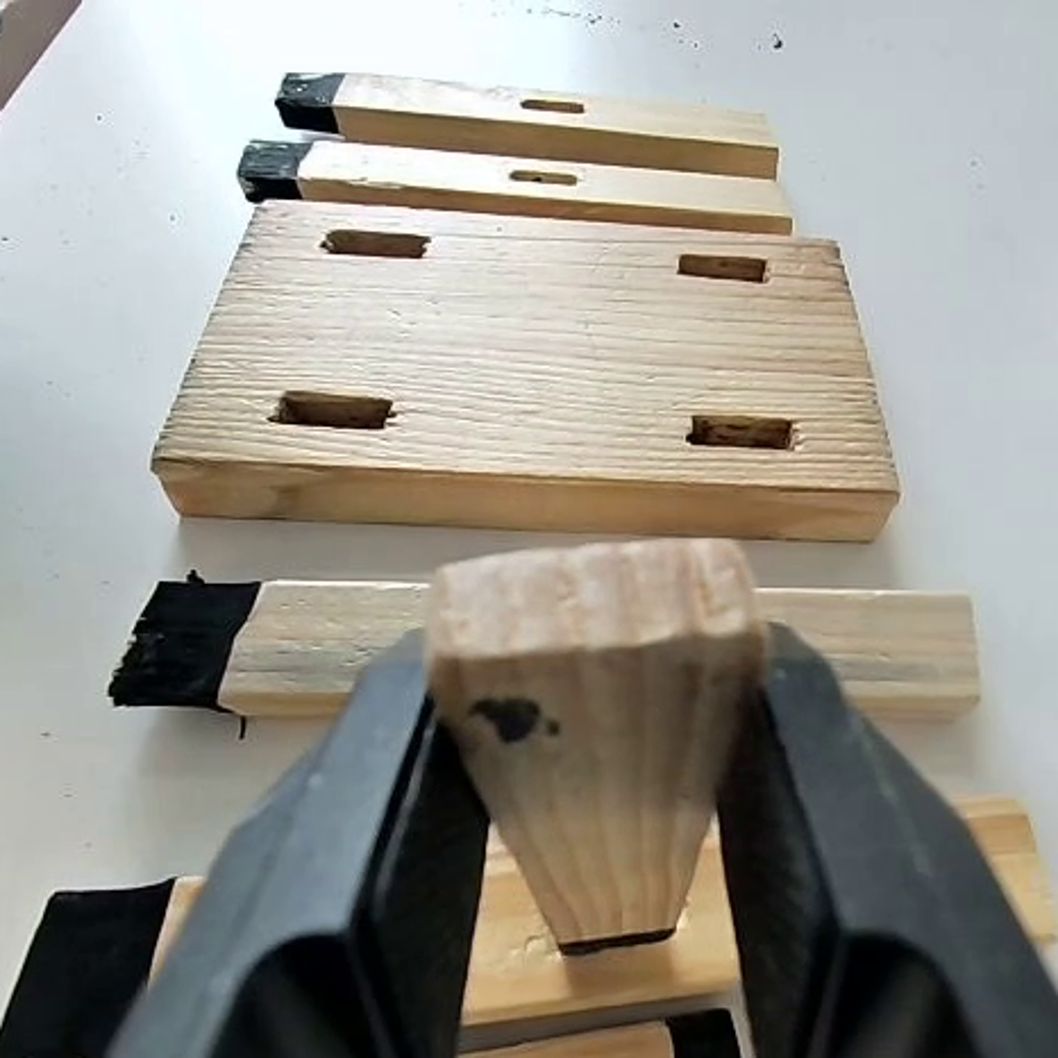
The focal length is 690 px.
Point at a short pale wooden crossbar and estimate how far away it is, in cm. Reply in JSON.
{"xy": [586, 684], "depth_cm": 6.6}
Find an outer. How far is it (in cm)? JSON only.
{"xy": [539, 110], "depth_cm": 31.9}
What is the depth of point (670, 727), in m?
0.072
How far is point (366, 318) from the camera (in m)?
0.222
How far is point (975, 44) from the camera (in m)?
0.438
